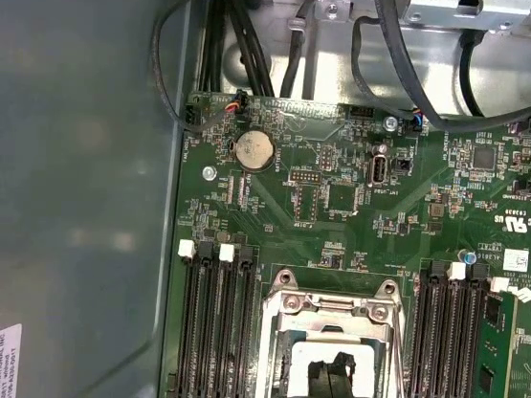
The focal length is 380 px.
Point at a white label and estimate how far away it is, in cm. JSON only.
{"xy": [515, 258], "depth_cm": 20.5}
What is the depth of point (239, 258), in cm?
18.8
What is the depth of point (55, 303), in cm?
11.8
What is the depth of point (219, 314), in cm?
20.5
